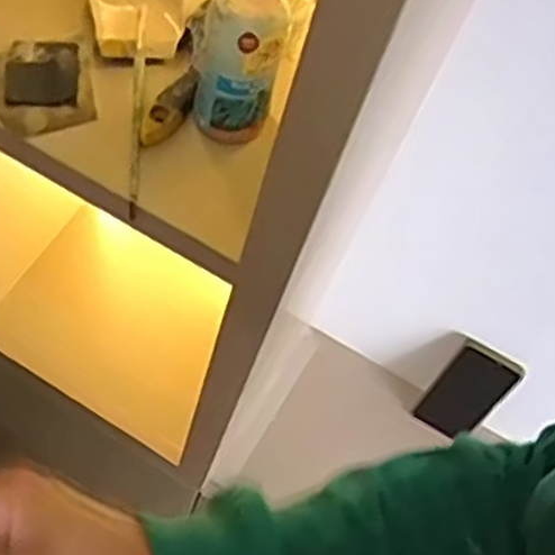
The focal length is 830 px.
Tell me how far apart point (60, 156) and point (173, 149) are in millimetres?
93

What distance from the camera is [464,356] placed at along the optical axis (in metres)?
1.076

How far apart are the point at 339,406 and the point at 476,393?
0.188 m

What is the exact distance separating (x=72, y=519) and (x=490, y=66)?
52.9 cm

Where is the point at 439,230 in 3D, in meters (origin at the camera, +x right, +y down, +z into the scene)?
(0.171, -0.049, 0.949)

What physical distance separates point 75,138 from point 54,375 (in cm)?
46.2

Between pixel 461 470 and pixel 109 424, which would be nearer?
pixel 461 470

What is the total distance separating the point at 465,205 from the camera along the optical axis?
90.6cm

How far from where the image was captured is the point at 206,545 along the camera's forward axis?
410 mm

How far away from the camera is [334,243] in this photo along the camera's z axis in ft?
3.396

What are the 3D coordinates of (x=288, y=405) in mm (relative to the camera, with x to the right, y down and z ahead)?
(13, 182, 1184)

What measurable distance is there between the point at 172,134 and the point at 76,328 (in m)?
0.446

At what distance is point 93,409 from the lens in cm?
104.1

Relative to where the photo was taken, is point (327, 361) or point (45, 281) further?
point (327, 361)

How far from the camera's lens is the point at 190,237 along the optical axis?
2.158 ft

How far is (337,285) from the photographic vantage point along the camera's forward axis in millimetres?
1095

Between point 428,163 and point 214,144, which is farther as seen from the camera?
point 428,163

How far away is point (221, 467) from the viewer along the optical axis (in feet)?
3.795

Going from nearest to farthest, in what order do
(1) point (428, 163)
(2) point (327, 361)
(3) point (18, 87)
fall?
(3) point (18, 87), (1) point (428, 163), (2) point (327, 361)

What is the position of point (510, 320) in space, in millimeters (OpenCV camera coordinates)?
(260, 52, 1006)

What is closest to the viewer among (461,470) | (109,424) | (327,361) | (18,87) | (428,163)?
(461,470)

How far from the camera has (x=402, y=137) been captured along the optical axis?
864 millimetres

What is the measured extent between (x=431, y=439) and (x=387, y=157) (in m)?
0.443
